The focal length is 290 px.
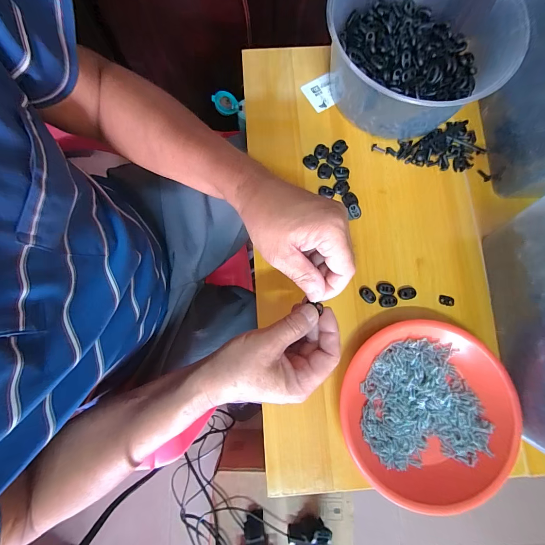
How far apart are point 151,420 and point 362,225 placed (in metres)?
0.33

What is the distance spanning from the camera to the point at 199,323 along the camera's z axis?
0.43 m

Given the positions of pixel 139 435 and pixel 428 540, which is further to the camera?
pixel 428 540

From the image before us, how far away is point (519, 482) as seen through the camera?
2.922 ft

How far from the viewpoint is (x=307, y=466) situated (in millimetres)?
330

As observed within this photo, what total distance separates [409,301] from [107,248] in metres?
0.36

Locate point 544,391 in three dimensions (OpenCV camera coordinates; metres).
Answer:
(0.280, 0.122, 0.300)

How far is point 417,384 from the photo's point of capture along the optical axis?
13.31 inches

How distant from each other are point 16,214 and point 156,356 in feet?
0.83

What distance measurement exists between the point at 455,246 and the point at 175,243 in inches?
15.53

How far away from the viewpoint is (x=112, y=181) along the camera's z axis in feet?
1.49

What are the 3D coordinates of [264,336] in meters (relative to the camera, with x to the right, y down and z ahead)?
(-0.007, 0.055, 0.251)

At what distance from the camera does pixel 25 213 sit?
207 mm

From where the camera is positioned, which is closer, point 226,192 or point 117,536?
point 226,192

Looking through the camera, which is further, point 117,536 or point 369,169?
point 117,536

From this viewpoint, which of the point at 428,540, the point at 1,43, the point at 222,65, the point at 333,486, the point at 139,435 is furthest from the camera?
the point at 428,540

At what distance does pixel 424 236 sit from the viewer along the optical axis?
390 mm

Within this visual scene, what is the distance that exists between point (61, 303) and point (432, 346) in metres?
0.39

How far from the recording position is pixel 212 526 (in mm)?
549

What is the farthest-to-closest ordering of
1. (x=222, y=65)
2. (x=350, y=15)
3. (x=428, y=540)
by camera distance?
1. (x=428, y=540)
2. (x=222, y=65)
3. (x=350, y=15)

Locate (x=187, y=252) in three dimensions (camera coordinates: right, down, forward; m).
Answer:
(-0.128, -0.030, 0.442)

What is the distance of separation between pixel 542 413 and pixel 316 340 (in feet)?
0.82

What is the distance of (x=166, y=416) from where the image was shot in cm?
26.2
